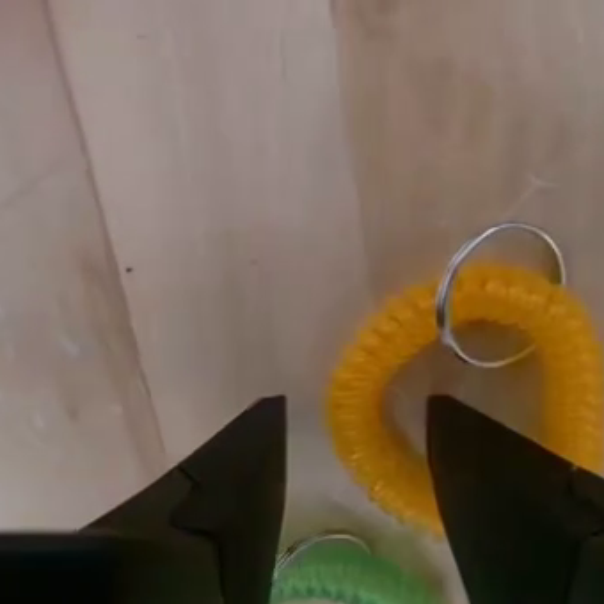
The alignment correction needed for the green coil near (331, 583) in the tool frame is 0.2 in to the left and 1.2 in down.
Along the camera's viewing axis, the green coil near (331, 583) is 4.4 in out.
